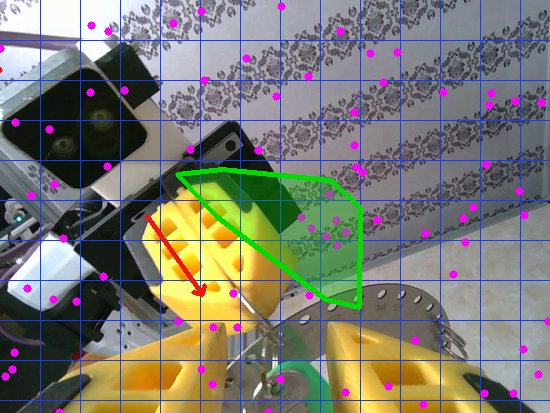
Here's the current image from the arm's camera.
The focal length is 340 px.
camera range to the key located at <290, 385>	10.5 centimeters.
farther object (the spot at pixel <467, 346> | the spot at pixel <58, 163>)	The spot at pixel <467, 346>.
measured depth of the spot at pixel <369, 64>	59.3 centimeters.
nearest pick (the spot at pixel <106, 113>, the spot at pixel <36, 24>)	The spot at pixel <106, 113>.
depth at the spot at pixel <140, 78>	14.4 centimeters.
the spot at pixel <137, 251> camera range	13.6 centimeters.
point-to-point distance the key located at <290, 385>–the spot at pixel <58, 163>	12.2 centimeters.
